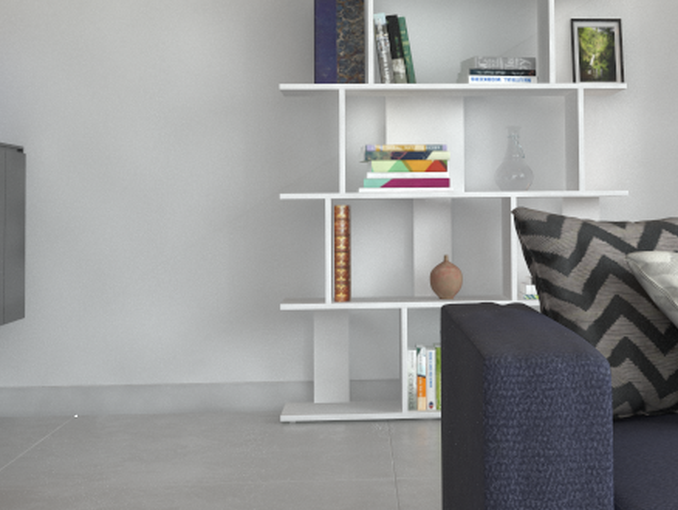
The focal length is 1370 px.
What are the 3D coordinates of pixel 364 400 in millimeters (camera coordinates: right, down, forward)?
(93, 501, 4813)

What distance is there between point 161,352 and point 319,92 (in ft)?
3.46

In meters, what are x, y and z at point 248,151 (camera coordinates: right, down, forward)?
(-0.31, -0.36, 4.80)

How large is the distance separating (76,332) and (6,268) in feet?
1.28

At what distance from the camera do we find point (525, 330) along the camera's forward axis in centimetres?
204

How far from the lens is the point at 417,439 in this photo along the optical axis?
164 inches

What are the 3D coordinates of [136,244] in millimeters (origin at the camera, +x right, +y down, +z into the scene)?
(-690, -42, 4818)

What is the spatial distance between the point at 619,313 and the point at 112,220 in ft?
8.91

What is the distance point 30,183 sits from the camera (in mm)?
4818

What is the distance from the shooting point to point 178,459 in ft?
12.9

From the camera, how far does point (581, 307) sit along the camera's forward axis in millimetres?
2421

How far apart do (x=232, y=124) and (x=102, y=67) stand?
488 mm

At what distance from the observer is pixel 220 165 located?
15.8 ft

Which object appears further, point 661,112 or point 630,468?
point 661,112

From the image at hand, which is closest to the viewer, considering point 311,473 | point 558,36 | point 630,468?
point 630,468

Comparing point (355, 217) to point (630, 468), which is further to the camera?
point (355, 217)

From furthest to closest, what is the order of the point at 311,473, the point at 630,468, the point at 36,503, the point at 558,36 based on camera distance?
the point at 558,36 > the point at 311,473 > the point at 36,503 > the point at 630,468

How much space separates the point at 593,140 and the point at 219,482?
6.41 ft

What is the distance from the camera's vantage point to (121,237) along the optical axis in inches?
190

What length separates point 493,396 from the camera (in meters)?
1.81

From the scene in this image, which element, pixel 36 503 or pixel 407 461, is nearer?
pixel 36 503

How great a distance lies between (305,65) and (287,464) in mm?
1562

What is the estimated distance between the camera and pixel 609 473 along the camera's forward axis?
181 centimetres
